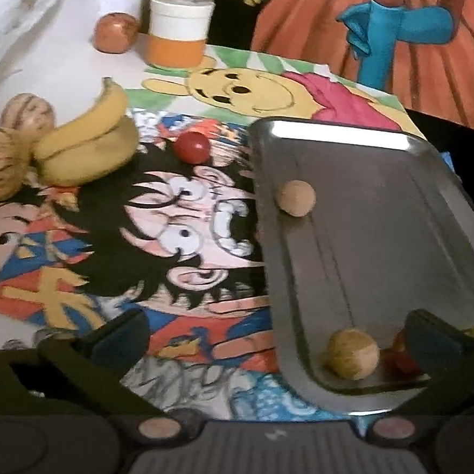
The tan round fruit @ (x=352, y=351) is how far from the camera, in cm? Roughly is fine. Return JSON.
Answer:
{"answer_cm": 20}
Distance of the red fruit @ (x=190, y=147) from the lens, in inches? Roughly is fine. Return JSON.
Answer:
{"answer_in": 13}
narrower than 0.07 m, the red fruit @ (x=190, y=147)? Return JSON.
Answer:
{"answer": true}
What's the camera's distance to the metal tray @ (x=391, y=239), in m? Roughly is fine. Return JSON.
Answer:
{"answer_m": 0.31}
